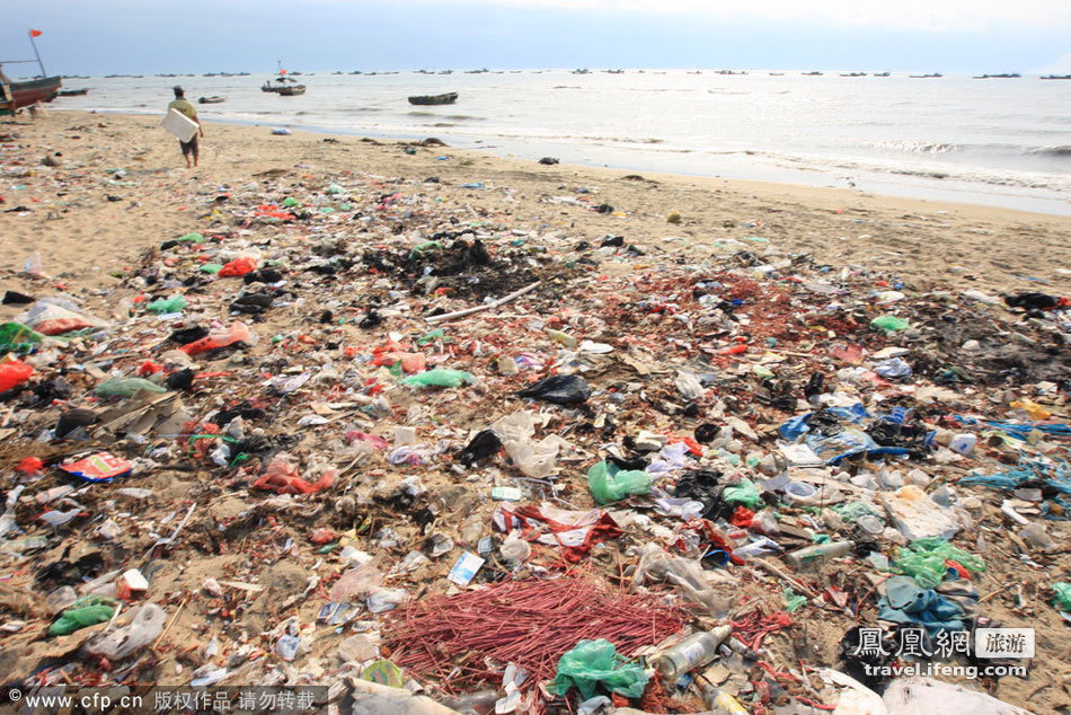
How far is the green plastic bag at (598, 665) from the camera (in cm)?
191.6
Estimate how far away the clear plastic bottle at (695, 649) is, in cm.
200.6
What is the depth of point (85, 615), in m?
2.176
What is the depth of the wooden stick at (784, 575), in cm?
241.4
